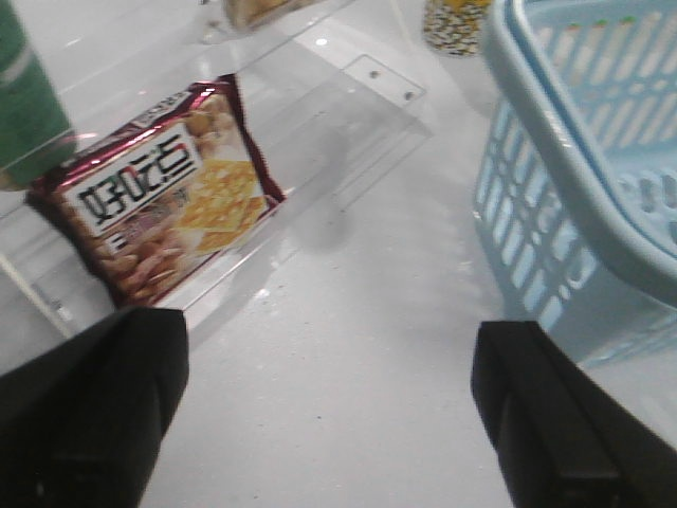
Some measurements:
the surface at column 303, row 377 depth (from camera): 362 mm.
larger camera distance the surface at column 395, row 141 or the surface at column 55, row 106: The surface at column 395, row 141.
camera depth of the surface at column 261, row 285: 402 mm.
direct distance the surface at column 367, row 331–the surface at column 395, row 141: 194 mm.
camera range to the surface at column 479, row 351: 106 mm.
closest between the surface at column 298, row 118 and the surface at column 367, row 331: The surface at column 367, row 331.
